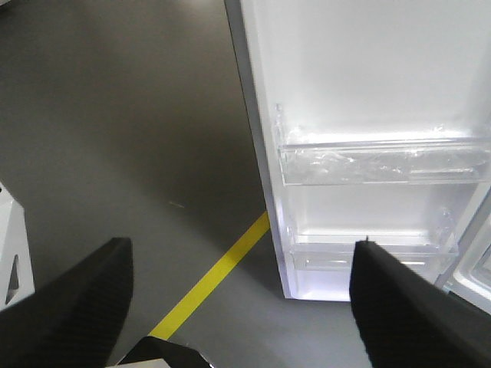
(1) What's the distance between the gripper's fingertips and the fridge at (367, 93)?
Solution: About 15.6 inches.
